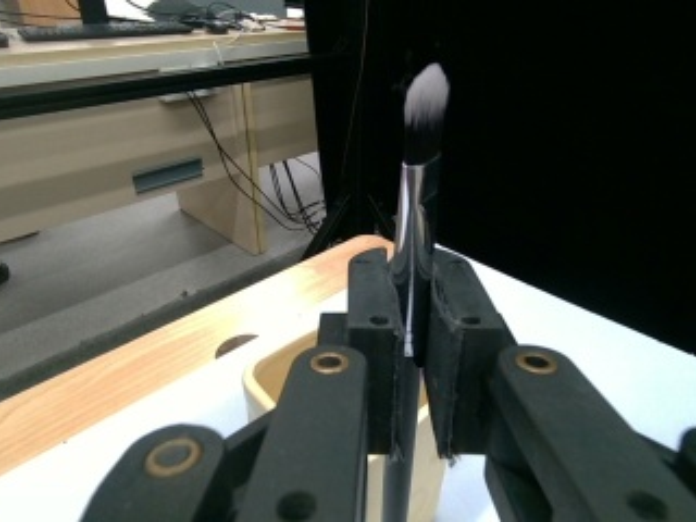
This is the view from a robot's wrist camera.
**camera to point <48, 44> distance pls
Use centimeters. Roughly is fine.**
About 119 centimeters.

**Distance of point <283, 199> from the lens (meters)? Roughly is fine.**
It's about 1.89 meters away.

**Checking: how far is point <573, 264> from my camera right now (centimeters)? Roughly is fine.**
About 101 centimeters.

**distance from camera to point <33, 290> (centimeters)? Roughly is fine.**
That's 158 centimeters.

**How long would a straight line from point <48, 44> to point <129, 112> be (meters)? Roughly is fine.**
Estimated: 0.24 meters.

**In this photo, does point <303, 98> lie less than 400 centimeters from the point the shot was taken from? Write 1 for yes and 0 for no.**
1

